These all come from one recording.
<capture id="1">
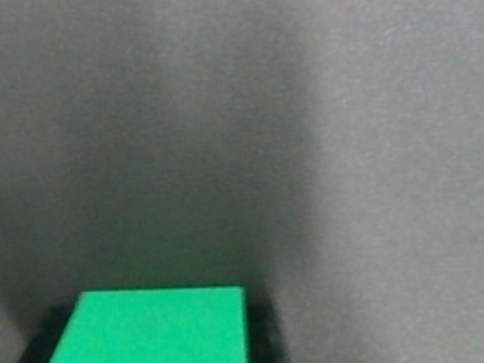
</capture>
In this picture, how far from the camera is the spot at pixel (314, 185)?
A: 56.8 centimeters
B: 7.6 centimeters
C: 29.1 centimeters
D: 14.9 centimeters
D
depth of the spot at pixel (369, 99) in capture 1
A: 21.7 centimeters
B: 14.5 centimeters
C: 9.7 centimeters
B
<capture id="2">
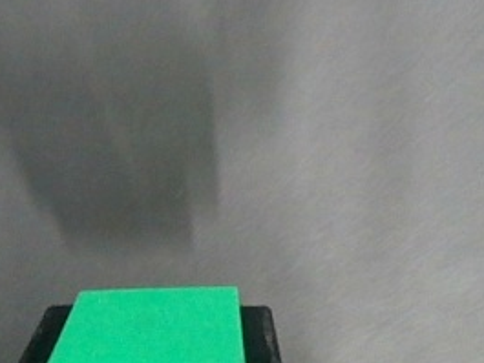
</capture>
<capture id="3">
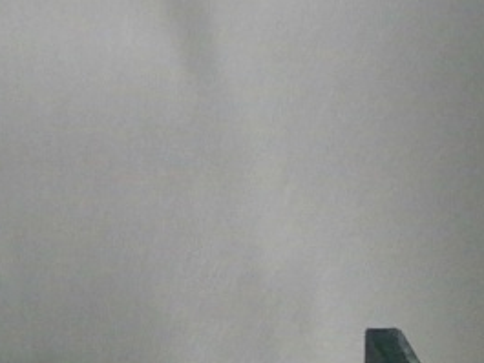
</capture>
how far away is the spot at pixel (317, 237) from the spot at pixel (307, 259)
0.9 centimeters
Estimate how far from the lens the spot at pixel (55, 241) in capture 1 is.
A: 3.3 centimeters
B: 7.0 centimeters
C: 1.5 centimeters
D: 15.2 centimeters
D
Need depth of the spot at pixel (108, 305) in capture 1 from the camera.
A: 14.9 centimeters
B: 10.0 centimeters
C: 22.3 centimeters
A
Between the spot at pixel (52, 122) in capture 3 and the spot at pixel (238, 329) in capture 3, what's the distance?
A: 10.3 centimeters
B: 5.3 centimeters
A
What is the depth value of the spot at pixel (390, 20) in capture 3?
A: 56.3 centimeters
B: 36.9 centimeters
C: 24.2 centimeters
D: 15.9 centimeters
C
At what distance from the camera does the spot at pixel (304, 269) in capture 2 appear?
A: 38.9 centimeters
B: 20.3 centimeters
B
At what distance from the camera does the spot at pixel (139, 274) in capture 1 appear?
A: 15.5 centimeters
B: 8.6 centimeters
A
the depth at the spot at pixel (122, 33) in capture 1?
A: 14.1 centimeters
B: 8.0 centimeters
A
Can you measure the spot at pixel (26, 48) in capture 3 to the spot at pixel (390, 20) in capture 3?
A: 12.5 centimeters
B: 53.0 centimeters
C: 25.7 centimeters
A
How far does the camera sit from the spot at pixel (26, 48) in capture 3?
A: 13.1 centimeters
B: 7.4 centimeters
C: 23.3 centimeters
C
